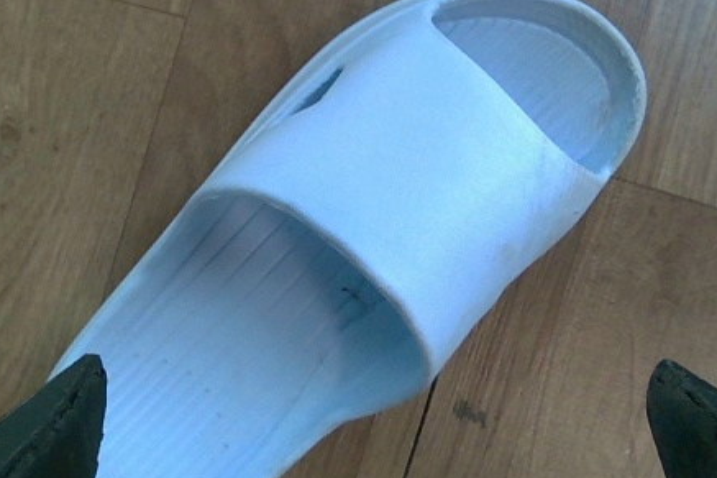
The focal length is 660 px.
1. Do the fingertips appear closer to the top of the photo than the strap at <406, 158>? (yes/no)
no
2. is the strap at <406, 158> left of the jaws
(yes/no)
no
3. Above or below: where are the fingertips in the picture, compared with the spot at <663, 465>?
above
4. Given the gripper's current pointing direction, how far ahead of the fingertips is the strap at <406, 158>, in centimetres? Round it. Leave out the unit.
10
